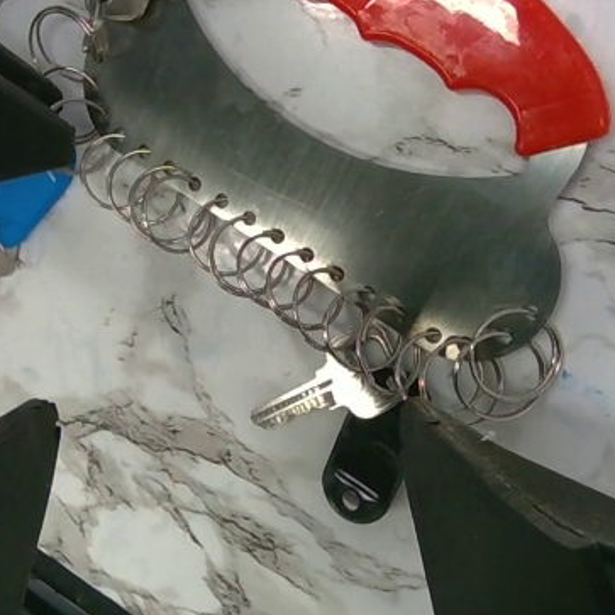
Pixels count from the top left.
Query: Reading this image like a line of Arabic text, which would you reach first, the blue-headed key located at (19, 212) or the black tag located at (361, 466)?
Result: The black tag.
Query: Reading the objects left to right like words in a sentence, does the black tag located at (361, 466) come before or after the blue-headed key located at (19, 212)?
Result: After.
